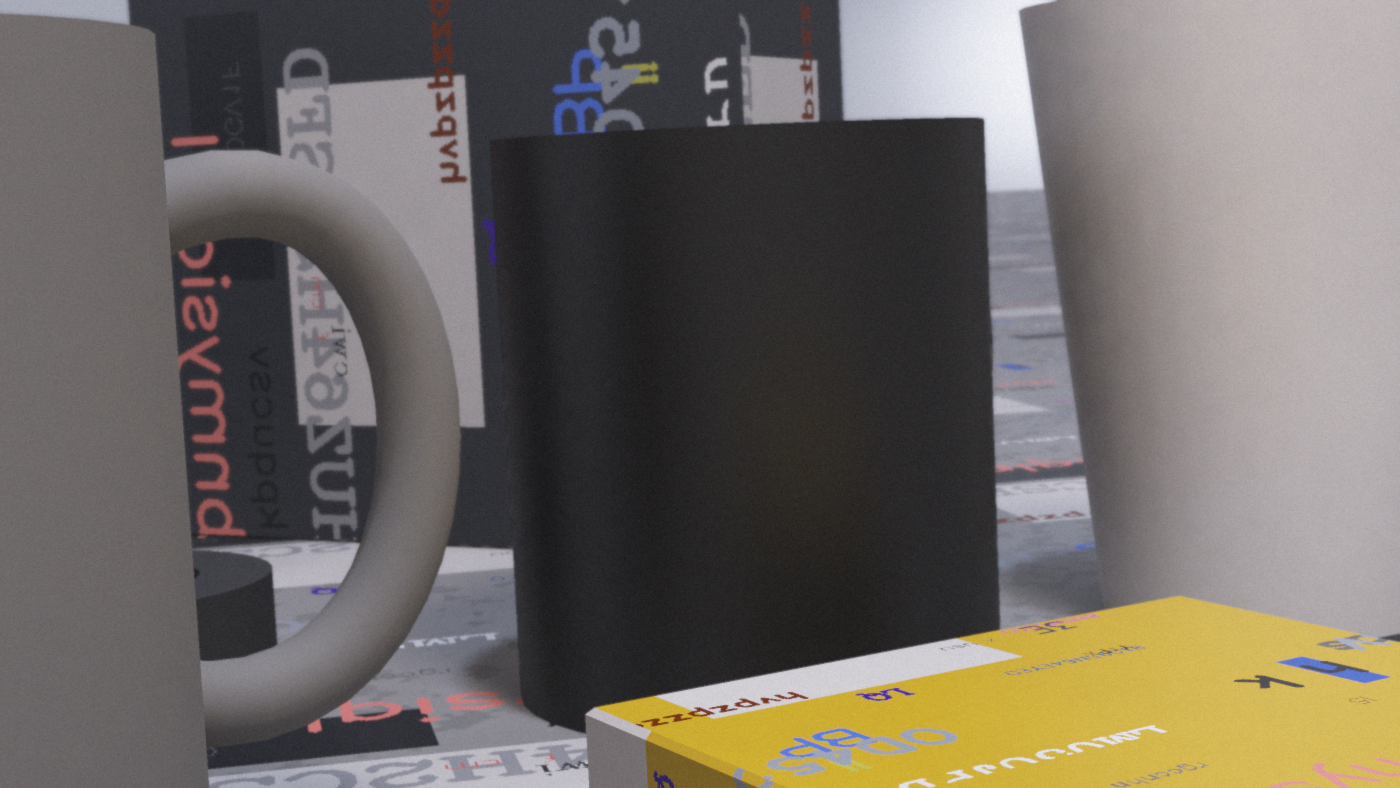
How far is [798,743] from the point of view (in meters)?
0.21

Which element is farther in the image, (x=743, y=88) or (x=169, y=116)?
(x=169, y=116)

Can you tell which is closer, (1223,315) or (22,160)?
(22,160)

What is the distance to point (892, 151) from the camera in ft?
0.97

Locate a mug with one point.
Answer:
(122, 432)

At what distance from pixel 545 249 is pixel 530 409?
0.03 metres

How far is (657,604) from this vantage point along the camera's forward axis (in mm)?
298

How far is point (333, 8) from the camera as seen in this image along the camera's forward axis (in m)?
0.47

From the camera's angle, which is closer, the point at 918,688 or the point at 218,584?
the point at 918,688

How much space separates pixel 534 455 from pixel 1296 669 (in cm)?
12.0

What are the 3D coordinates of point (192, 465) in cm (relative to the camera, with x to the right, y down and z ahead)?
(-12.1, 1.7, 49.9)

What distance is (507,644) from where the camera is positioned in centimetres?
36.9

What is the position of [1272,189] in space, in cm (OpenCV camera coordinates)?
(8.9, -3.2, 32.7)

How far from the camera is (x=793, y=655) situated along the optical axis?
11.65 inches

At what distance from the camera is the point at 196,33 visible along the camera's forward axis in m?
0.48

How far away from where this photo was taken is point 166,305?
0.696 ft

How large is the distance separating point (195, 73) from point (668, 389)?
0.23 m

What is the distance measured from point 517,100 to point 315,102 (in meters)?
0.05
